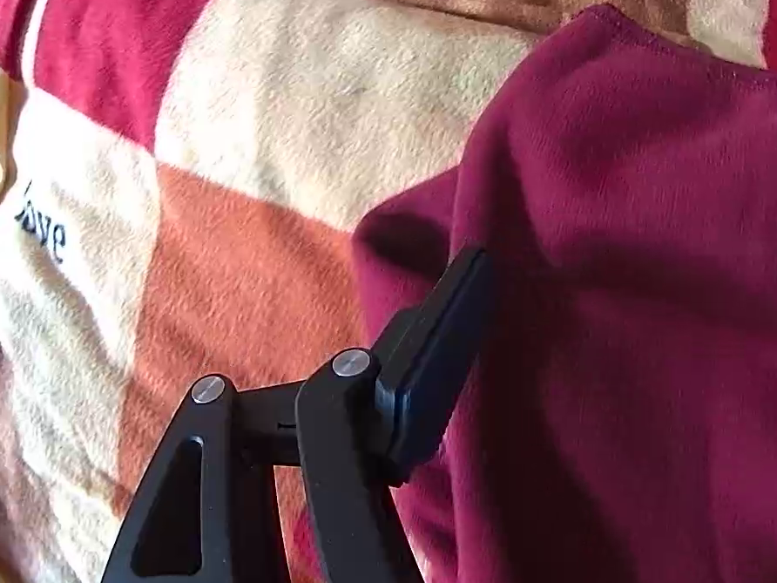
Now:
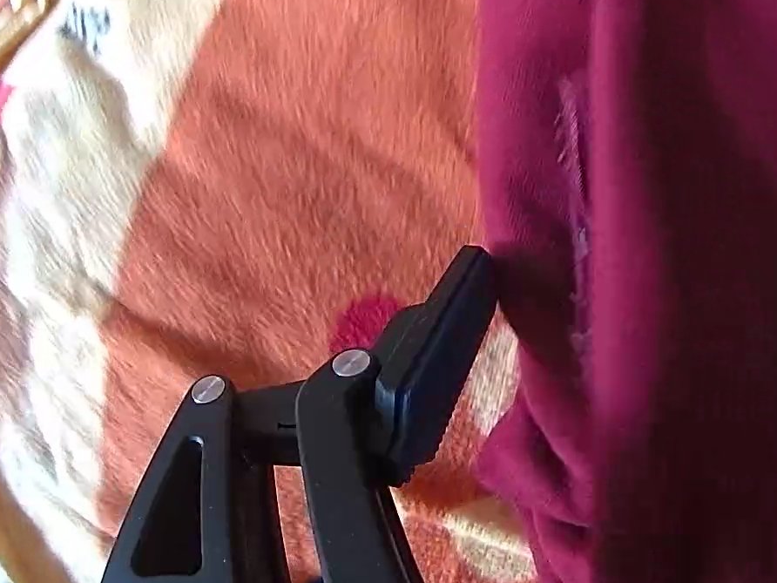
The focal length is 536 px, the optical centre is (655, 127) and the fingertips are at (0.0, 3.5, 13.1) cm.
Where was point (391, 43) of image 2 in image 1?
[303, 309]
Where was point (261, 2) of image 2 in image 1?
[190, 249]
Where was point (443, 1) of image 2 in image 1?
[341, 277]
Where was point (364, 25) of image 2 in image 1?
[278, 290]
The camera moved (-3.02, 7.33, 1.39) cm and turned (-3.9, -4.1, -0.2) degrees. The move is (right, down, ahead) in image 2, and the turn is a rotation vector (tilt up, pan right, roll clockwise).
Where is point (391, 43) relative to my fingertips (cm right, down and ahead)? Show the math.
Match in image 1: (303, 309)
Lens distortion: too large to triangulate
Depth by eye ≈ 13.9 cm
Right of the camera ≈ -7.5 cm
Down from the camera ≈ -2.4 cm
Offset = (right, down, depth) − fingertips = (-7.5, -2.4, 13.9) − (0.0, 3.5, 13.1) = (-7.5, -5.9, 0.8) cm
If I closed now, would that point be between the fingertips? no
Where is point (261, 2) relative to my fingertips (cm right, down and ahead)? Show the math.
Match in image 1: (190, 249)
Lens distortion: too large to triangulate
Depth by eye ≈ 13.6 cm
Right of the camera ≈ -12.8 cm
Down from the camera ≈ -4.1 cm
Offset = (right, down, depth) − fingertips = (-12.8, -4.1, 13.6) − (0.0, 3.5, 13.1) = (-12.8, -7.6, 0.5) cm
If I closed now, would that point be between the fingertips? no
